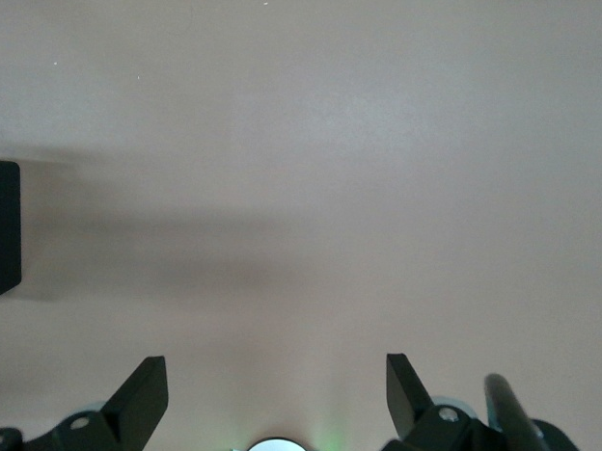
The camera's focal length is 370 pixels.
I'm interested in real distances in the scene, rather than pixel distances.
How far off is the spot at pixel (145, 291) from the spot at pixel (340, 384)? Answer: approximately 40.6 centimetres
Looking at this photo, what's the depth of the spot at pixel (340, 384)? Answer: approximately 71.1 centimetres
Looking at this photo, what's the depth of the spot at pixel (293, 135)? Answer: approximately 63.2 centimetres
In the actual world, the spot at pixel (293, 135) is how far from the spot at pixel (51, 291)? Answer: approximately 52.9 centimetres
need distance the spot at pixel (19, 221) to the spot at pixel (380, 235) Answer: approximately 63.5 centimetres
